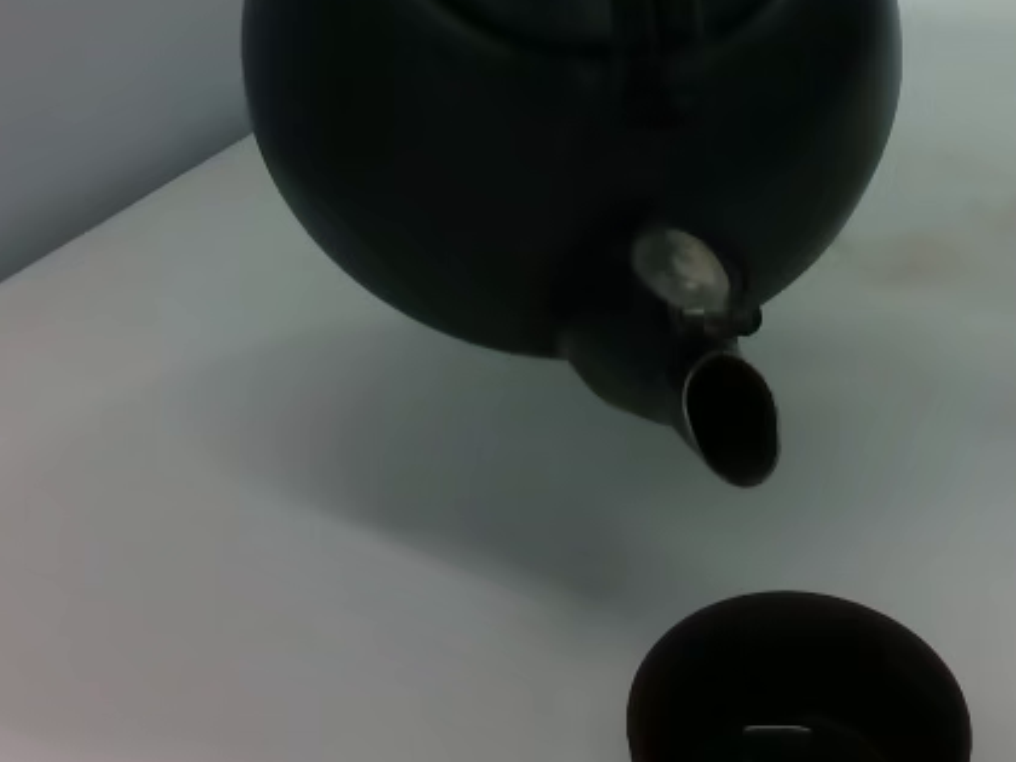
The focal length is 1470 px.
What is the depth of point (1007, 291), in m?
0.364
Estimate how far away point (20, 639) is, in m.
0.298
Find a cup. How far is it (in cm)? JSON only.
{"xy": [799, 702], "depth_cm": 25.3}
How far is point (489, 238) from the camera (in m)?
0.234
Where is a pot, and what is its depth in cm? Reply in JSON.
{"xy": [574, 73], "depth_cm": 22.6}
